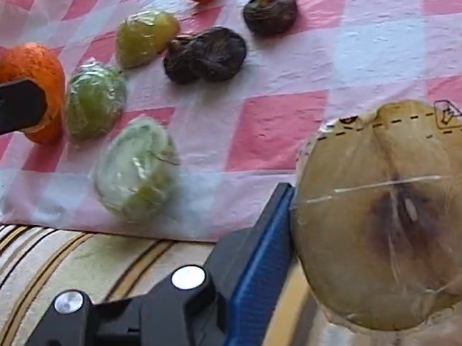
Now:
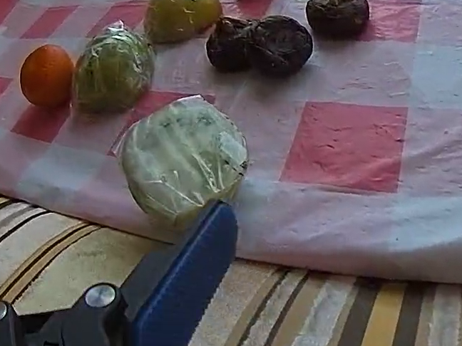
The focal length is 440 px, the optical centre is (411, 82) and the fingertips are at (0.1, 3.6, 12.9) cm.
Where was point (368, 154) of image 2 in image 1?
[292, 138]
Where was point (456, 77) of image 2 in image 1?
[374, 54]
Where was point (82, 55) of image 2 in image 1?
[66, 93]
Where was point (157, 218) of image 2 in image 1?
[122, 221]
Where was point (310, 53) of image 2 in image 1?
[245, 55]
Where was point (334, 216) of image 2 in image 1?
[263, 195]
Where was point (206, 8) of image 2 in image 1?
[163, 29]
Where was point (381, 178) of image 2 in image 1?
[302, 157]
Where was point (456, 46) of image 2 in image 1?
[376, 23]
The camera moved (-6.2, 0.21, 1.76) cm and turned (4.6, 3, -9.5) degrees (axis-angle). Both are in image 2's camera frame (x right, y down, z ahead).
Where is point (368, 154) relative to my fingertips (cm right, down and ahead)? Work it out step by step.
In image 1: (292, 138)
Lens distortion: small
With the camera's turn undone = (292, 138) rotated by (-4.6, -3, 9.5) degrees = (255, 152)
Disparity in x = 255 - 368 = -113 px
Pixels from centre = 255 - 411 = -156 px
Depth = (focal length * move right - pixels from centre * move ahead) / disparity = (440 * (-6.2) - (-156) * 1.76) / (-113) = (-2728 - (-274.56)) / (-113) = -2453.44 / (-113) = 21.7 cm
Right of the camera = (x - centre x) * depth / focal length = (368 - 411) * 21.7 / 440 = -2.1 cm
Down from the camera = (y - centre y) * depth / focal length = (154 - 82) * 21.7 / 440 = 3.6 cm
Offset = (right, down, depth) - fingertips = (-2.1, 3.6, 21.7) - (0.1, 3.6, 12.9) = (-2.2, 0.0, 8.8) cm
Is that point where the fingertips would close? no
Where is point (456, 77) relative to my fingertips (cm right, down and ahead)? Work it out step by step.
In image 1: (374, 54)
Lens distortion: small
With the camera's turn undone = (374, 54) rotated by (-4.6, -3, 9.5) degrees = (353, 82)
Disparity in x = 353 - 456 = -103 px
Pixels from centre = 353 - 411 = -58 px
Depth = (focal length * move right - pixels from centre * move ahead) / disparity = (440 * (-6.2) - (-58) * 1.76) / (-103) = (-2728 - (-102.08)) / (-103) = -2625.92 / (-103) = 25.5 cm
Right of the camera = (x - centre x) * depth / focal length = (456 - 411) * 25.5 / 440 = 2.6 cm
Down from the camera = (y - centre y) * depth / focal length = (77 - 82) * 25.5 / 440 = -0.3 cm
Offset = (right, down, depth) - fingertips = (2.6, -0.3, 25.5) - (0.1, 3.6, 12.9) = (2.5, -3.9, 12.6) cm
Is that point where the fingertips would close? no
